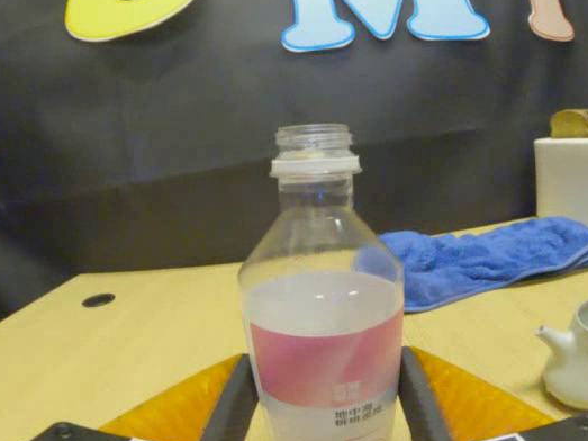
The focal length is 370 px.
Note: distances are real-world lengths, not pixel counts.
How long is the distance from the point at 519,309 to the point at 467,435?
0.940 ft

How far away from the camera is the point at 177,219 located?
58.6 centimetres

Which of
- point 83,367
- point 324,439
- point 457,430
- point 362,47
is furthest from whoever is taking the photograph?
point 362,47

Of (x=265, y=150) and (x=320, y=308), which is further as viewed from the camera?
(x=265, y=150)

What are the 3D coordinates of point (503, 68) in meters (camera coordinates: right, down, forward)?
(0.355, -0.292, 0.486)

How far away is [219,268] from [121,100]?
14.35 inches

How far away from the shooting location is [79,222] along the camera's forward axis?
60.3 cm

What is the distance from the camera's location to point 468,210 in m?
0.562

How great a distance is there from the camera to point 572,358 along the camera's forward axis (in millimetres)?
153

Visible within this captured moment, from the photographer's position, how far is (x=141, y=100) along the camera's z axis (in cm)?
52.8

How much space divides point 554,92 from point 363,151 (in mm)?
383

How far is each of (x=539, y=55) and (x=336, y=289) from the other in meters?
0.648

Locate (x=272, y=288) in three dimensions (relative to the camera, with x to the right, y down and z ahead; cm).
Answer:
(-0.7, 2.5, 11.3)

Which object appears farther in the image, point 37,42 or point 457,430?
point 37,42

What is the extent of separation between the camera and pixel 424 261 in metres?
0.386

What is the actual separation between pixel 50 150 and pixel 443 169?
0.716 meters

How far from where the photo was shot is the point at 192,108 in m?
0.529

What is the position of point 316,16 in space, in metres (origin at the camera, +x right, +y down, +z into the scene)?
(0.030, -0.360, 0.476)

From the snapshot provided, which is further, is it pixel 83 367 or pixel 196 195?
pixel 196 195

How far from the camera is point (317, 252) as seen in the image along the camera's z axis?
11.3 centimetres

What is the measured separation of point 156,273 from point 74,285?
0.602ft

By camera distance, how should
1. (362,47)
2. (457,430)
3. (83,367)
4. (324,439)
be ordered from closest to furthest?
(457,430) → (324,439) → (83,367) → (362,47)

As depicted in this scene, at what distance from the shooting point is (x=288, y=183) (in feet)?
0.389
